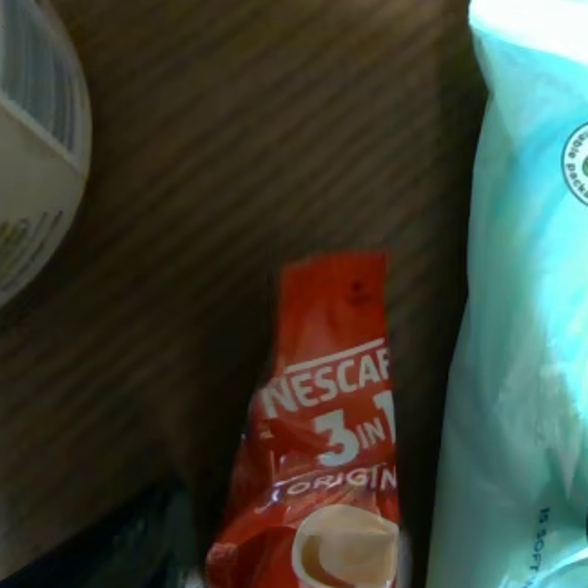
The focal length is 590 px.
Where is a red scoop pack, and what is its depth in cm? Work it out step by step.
Position in the image: (303, 554)
Edge pixels: (242, 444), (394, 444)
Apparent span = 394 - 242 = 152 px
True span ~ 2.0 cm
Distance from the camera = focal length * true span / apparent span = 590 * 2.0 / 152 = 7.8 cm
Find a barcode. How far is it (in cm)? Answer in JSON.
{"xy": [39, 77], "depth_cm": 6.4}
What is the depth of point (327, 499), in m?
0.08
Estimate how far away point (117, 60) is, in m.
0.10
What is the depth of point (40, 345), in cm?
9.3
